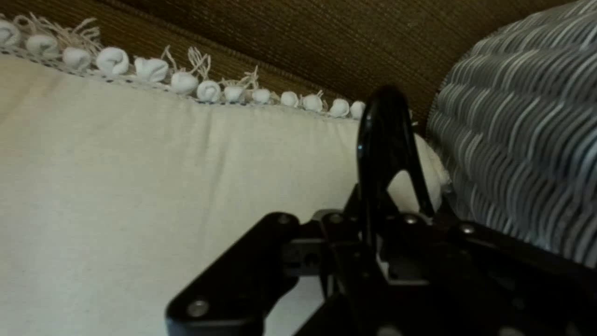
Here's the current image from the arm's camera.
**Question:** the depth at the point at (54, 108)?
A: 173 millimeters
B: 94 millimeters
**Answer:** A

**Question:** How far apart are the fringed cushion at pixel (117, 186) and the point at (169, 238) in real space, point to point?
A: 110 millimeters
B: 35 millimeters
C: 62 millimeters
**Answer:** B

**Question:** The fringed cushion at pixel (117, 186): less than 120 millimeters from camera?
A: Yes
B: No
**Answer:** B

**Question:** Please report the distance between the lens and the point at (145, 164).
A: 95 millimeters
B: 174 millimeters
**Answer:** B

